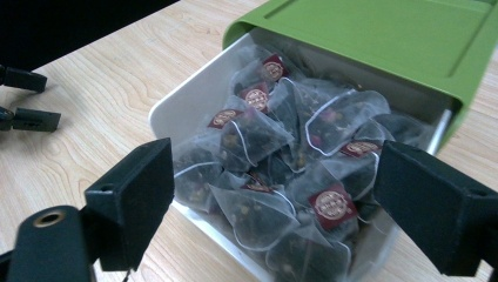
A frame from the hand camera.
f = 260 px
**Question:** is the tea bag at pixel (256,208) down or up from the dark red tag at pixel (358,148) in the frame
**Answer:** down

**Question:** where is the dark red tag at pixel (358,148) relative to the dark red printed label at pixel (330,202) in camera left/right, up/down, forward/back terms?
**Answer:** right 1.5 cm, up 2.9 cm, back 0.1 cm

**Question:** Is the dark red tag on the right-hand or left-hand side of the tea bag at pixel (256,208) in this picture?
**Answer:** right

**Question:** Is the dark red printed label too wide for a 3 cm grip? (Y/N)
**Answer:** N

